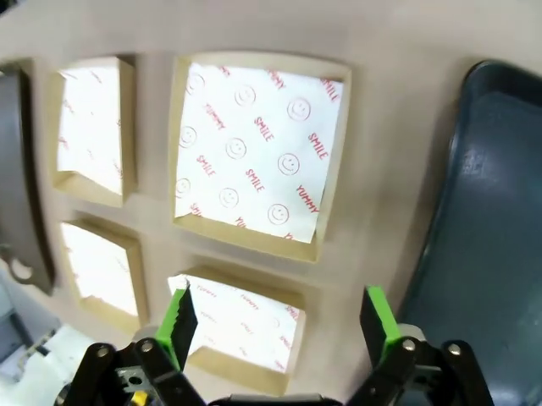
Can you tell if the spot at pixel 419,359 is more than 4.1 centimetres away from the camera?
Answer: Yes
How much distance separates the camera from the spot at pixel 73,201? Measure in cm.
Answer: 33.7 centimetres
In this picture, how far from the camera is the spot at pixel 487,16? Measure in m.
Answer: 0.146 metres
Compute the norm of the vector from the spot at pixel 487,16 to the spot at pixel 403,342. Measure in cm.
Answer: 21.7 centimetres
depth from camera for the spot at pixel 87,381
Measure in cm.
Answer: 7.1 centimetres
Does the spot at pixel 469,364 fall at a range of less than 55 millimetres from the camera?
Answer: No
